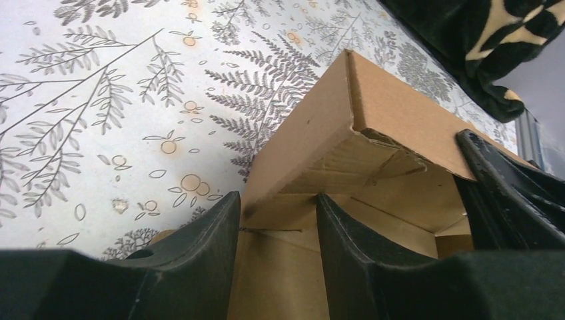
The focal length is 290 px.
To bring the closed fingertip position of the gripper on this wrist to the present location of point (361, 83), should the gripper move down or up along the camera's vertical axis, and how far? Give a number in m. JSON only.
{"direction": "up", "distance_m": 0.052}

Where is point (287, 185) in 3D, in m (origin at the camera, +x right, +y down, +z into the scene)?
(0.002, 0.010, 0.133)

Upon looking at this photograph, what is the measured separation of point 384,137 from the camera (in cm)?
10.7

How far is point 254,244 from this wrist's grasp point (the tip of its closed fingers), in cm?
3.5

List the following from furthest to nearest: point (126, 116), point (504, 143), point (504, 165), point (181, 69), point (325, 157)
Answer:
point (504, 143) > point (181, 69) > point (126, 116) > point (504, 165) > point (325, 157)

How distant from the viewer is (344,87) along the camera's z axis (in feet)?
0.394

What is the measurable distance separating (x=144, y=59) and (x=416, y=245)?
237 mm

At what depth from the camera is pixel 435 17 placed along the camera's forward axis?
40.1 cm

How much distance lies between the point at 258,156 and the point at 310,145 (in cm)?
6.5

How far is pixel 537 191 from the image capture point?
13.1cm

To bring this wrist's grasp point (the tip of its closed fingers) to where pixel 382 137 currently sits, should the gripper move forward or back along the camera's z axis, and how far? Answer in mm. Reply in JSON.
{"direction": "back", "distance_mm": 43}

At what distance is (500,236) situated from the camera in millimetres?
116

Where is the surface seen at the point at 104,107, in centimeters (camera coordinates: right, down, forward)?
(-9.7, -3.0, 15.3)

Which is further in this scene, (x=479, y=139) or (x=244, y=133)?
(x=244, y=133)

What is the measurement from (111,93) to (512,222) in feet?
0.665

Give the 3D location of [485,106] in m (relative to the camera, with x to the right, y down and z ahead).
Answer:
(0.325, -0.091, 0.457)

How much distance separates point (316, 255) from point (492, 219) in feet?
0.321

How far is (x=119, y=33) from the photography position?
0.178 metres

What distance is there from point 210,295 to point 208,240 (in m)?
0.015

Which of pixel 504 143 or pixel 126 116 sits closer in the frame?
pixel 126 116

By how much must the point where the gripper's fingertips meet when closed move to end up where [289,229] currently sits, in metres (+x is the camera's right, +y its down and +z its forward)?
(0.006, 0.023, 0.028)

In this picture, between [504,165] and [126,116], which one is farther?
[126,116]

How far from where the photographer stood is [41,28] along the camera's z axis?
154 mm

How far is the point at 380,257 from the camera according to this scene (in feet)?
0.230

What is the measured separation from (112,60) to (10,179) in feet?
0.274

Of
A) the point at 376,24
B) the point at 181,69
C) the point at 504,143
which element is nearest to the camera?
the point at 181,69

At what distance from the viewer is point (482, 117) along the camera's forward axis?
1.473 ft
